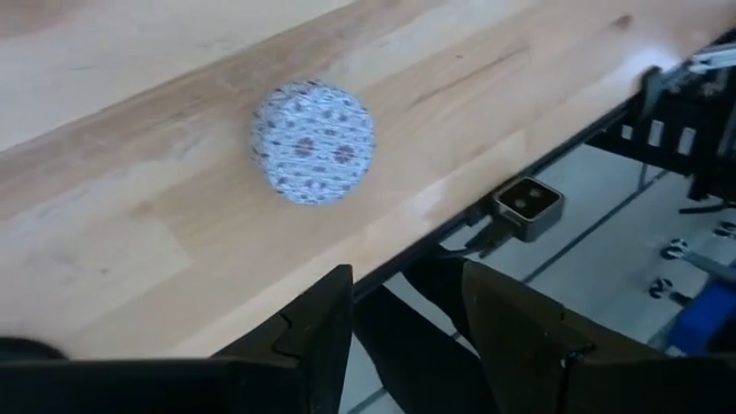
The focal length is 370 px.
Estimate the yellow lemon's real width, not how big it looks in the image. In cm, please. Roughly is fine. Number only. Yellow lemon not visible
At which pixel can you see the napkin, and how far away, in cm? Not in this picture
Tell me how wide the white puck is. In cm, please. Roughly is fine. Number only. 6
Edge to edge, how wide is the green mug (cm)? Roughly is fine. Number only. No green mug visible
